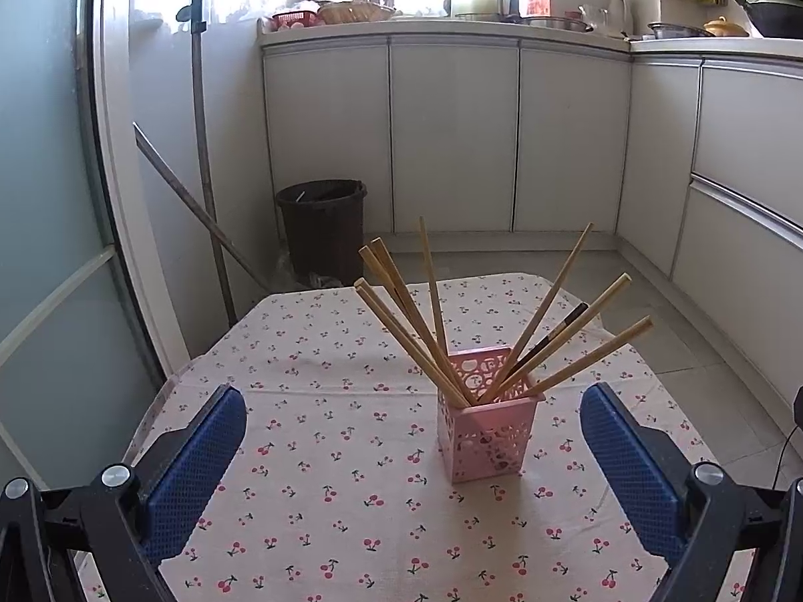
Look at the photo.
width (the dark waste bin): 218 millimeters
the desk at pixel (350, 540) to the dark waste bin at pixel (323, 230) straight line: 874 millimeters
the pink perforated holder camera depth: 306 millimeters
